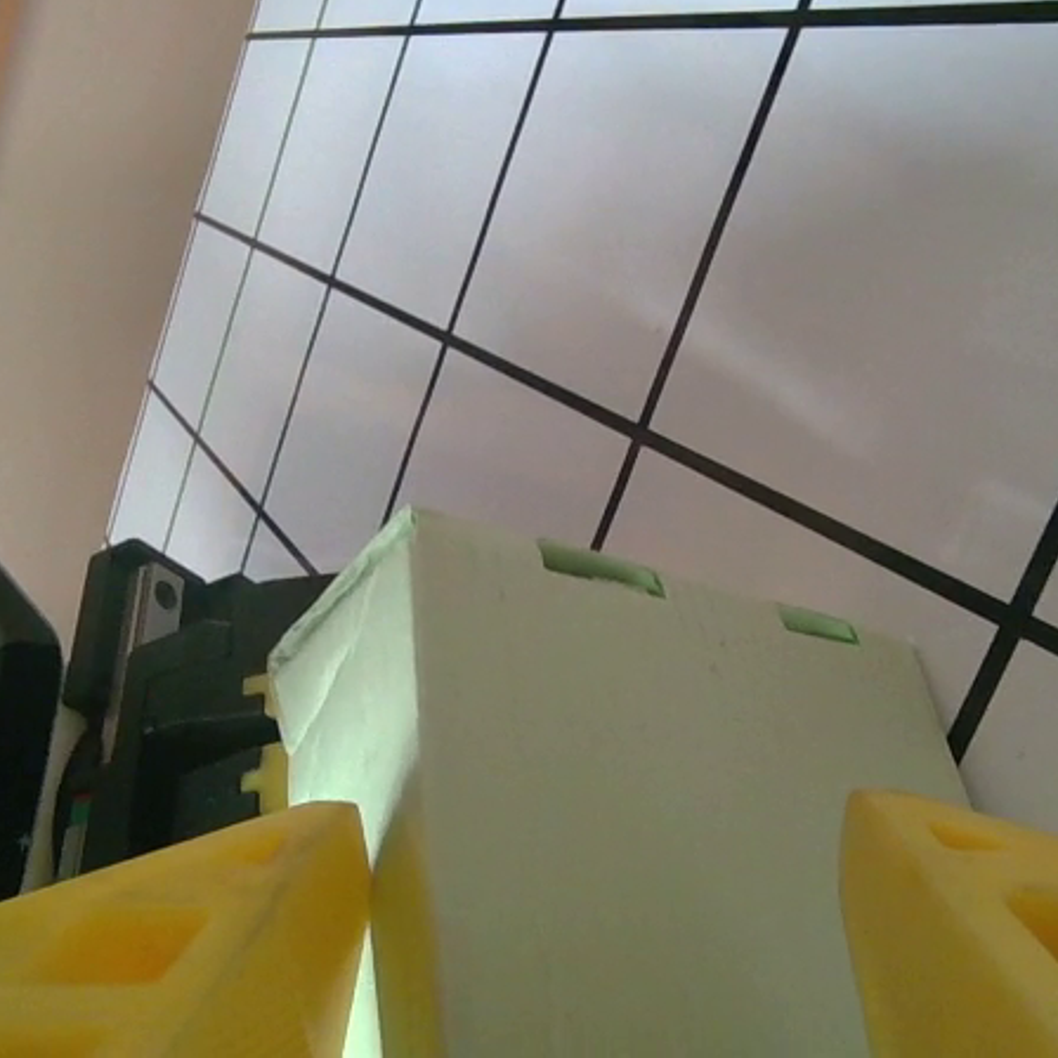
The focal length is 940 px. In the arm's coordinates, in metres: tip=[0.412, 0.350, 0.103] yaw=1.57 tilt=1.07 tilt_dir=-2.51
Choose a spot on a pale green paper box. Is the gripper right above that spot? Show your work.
Pale green paper box: pixel (629, 844)
Where the gripper would land: (629, 844)
Gap right in the picture ≈ -0.004 m
Gap up in the picture ≈ 0.000 m
Picture right, in the arm's axes = (cos(yaw), sin(yaw)) = (cos(1.57), sin(1.57)) = (0.001, 1.000)
Picture up, in the arm's axes = (-sin(yaw), cos(yaw)) = (-1.000, 0.001)
Move = gap right × picture right + gap up × picture up = -0.004 × (0.001, 1.000) + 0.000 × (-1.000, 0.001) = (0.000, -0.004) m
Target = tip + move = (0.412, 0.350) + (0.000, -0.004) = (0.412, 0.346) m
Length of the move = √(0.000² + (-0.004)²) = 0.004 m
Lined up (within 0.02 m)? 0.004 < 0.02, so yes
